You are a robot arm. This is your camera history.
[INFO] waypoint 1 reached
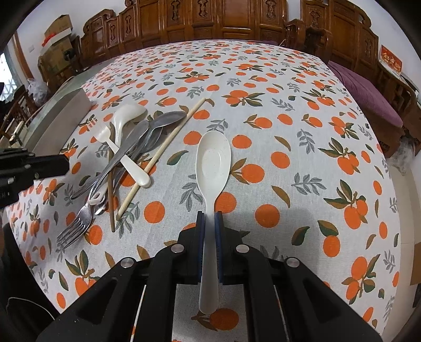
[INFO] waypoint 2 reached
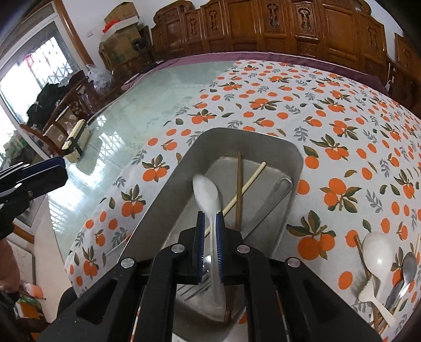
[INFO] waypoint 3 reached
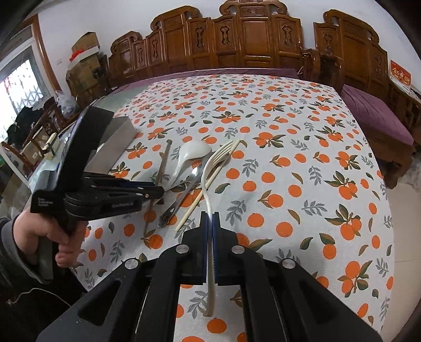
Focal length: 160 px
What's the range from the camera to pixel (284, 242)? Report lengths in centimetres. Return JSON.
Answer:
{"value_cm": 16.9}
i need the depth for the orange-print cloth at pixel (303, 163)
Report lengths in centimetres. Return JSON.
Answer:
{"value_cm": 23.6}
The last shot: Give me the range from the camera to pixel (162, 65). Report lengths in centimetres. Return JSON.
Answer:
{"value_cm": 123.8}
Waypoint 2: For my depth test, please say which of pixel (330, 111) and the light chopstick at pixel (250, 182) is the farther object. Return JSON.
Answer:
{"value": "pixel (330, 111)"}
